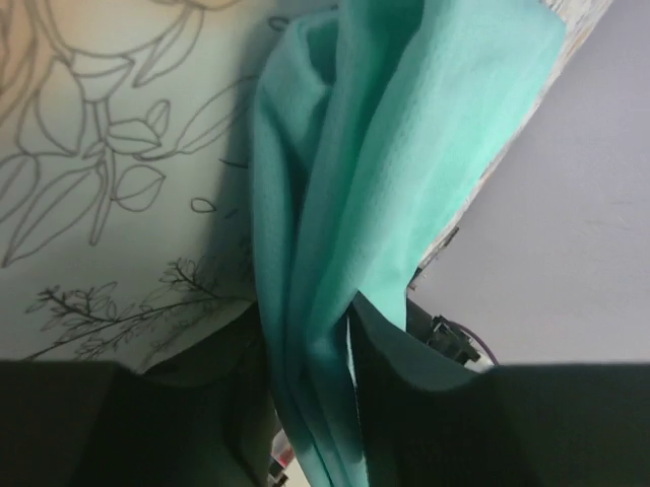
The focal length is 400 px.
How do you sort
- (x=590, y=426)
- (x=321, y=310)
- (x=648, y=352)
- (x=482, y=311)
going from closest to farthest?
(x=590, y=426), (x=321, y=310), (x=648, y=352), (x=482, y=311)

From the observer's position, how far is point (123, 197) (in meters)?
0.06

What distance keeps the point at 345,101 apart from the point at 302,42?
0.048ft

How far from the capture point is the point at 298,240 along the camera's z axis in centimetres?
9.5

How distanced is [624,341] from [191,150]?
88.2 cm

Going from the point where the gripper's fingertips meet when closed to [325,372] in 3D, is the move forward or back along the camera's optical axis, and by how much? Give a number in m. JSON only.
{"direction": "back", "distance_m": 0.041}

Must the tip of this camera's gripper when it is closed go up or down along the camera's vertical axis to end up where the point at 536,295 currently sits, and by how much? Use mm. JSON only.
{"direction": "down", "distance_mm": 77}

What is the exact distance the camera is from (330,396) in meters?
0.11

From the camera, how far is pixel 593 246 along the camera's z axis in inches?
26.83

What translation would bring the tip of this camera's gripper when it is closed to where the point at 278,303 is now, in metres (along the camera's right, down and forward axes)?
(-0.008, -0.004, -0.049)

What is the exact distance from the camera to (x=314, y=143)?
0.08 m

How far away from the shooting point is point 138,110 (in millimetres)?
56

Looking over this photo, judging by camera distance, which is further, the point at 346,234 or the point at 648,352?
the point at 648,352

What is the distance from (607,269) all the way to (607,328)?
11.9 centimetres

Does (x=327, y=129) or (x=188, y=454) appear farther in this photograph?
(x=327, y=129)

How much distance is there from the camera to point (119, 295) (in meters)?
0.08

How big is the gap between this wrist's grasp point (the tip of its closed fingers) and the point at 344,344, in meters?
0.04

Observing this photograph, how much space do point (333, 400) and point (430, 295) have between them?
2.791 feet

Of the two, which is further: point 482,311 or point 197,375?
point 482,311

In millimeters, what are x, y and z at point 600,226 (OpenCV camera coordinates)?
(478, -34, 663)

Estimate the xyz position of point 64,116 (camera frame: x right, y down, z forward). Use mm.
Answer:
(-31, -16, 48)

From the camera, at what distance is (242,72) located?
6.7 centimetres

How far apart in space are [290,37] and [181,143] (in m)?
0.03

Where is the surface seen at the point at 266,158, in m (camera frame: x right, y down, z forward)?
(-0.010, -0.018, 0.081)

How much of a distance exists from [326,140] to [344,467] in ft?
0.32

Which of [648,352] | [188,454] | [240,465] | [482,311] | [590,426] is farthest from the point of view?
[482,311]

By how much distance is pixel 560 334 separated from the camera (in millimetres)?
776
